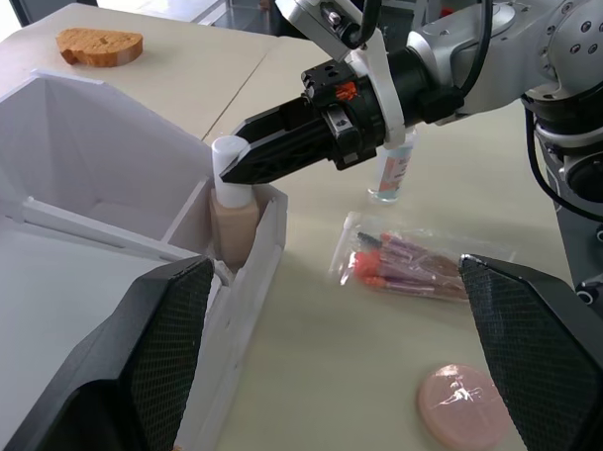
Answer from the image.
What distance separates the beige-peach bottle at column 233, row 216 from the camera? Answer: 0.265 m.
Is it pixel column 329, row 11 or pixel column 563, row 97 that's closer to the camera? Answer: Pixel column 329, row 11.
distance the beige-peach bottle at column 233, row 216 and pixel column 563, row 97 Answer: 0.231 m.
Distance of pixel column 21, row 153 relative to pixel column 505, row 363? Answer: 0.301 m.
